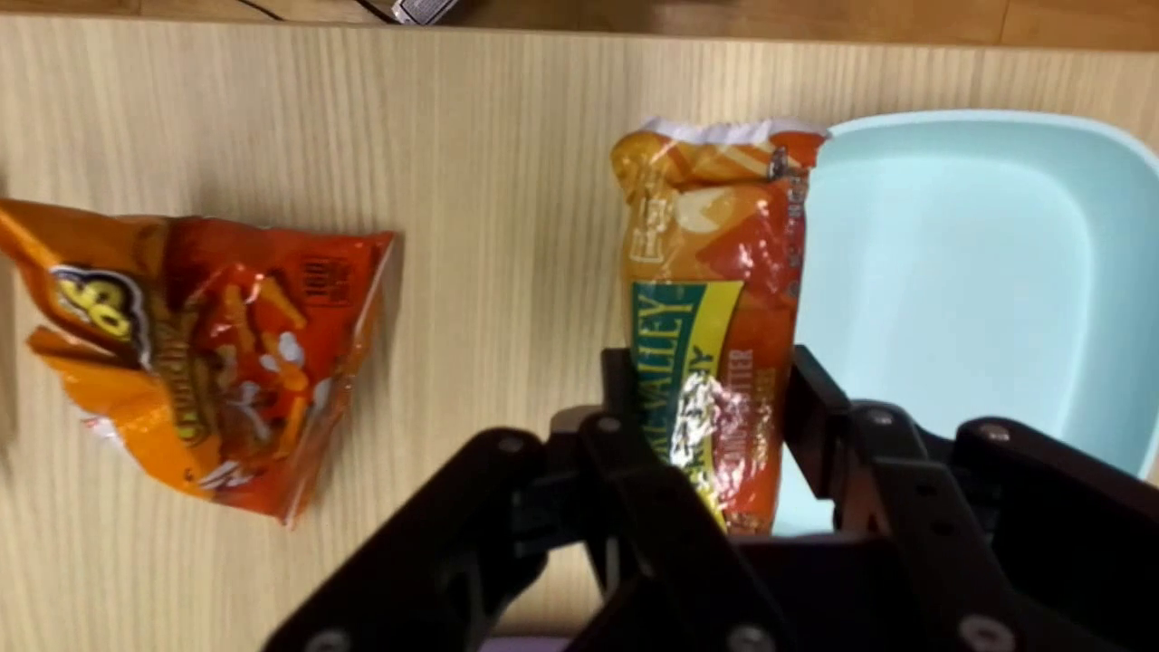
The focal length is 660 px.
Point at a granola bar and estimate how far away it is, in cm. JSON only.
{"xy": [711, 335], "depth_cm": 15.3}
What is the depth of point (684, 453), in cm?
15.9
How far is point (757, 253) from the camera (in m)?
0.15
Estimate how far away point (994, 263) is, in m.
0.27
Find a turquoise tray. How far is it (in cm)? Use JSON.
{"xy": [960, 290], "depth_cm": 27.2}
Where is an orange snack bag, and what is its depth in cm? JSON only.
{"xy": [226, 363], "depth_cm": 20.8}
